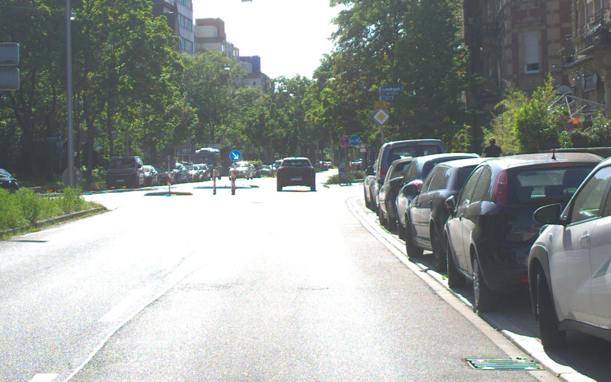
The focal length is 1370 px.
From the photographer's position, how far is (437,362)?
10.5m

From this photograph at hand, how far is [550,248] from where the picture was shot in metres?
10.8

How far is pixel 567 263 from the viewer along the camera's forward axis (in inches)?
397

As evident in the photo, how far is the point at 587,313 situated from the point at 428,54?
70.7m

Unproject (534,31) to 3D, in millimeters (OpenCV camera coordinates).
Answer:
(11293, -7830, 67699)

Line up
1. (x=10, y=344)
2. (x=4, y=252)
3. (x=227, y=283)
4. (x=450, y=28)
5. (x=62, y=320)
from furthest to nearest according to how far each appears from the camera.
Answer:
(x=450, y=28)
(x=4, y=252)
(x=227, y=283)
(x=62, y=320)
(x=10, y=344)

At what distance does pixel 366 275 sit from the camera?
59.1 feet

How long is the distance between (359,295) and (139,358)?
17.3 ft

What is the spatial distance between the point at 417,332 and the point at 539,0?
5751cm

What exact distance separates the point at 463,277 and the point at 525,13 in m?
54.4

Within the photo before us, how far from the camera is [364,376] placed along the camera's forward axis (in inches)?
381

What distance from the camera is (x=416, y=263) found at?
787 inches

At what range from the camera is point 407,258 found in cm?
2096

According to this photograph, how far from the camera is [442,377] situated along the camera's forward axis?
32.0 feet

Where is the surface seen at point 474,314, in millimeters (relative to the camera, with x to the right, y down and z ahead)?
(1685, 1226, 13719)

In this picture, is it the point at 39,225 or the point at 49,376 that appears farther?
the point at 39,225

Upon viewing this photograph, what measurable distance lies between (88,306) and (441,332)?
401 centimetres

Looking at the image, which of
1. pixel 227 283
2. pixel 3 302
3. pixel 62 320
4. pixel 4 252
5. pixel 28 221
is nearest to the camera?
pixel 62 320

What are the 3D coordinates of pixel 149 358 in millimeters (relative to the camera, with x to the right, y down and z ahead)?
(-1176, 1256, 10355)

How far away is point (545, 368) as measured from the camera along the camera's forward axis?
10.3 meters

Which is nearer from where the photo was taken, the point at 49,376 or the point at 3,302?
the point at 49,376

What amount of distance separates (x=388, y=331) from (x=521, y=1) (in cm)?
5780

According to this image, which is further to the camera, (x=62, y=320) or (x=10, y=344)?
(x=62, y=320)
